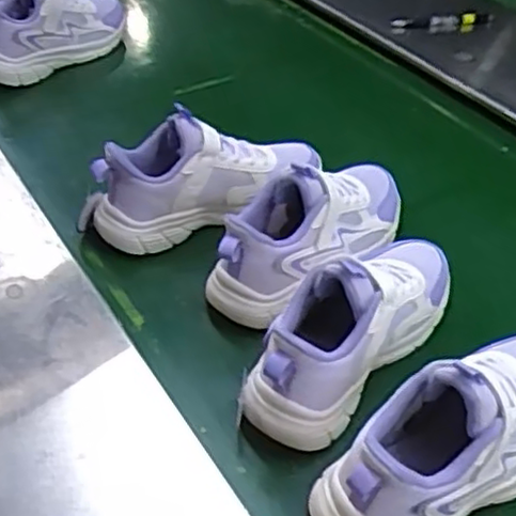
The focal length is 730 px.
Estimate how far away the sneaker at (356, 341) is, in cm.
59.9
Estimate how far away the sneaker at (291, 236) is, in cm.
69.2
